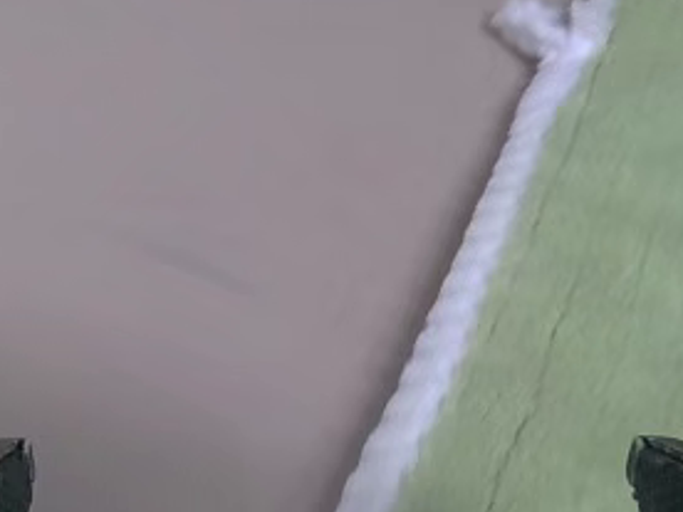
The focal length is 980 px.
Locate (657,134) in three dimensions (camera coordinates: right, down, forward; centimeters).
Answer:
(8.0, -3.0, 26.5)

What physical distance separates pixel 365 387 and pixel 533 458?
3.6 centimetres

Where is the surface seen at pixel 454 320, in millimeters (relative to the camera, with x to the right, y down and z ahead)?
(23, 14, 210)

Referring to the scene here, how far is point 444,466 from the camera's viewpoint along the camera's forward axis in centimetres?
18.4

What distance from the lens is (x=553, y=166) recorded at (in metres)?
0.251

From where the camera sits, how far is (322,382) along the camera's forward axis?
0.649 ft

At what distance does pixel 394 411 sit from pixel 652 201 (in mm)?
95

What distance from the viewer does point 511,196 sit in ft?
0.778

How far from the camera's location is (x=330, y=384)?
0.648 feet

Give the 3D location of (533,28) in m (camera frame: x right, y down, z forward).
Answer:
(0.053, -0.063, 0.289)

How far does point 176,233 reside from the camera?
225 mm

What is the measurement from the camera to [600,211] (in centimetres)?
24.2

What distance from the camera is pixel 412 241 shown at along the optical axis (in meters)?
0.231

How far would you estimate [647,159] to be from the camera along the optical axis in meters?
0.258
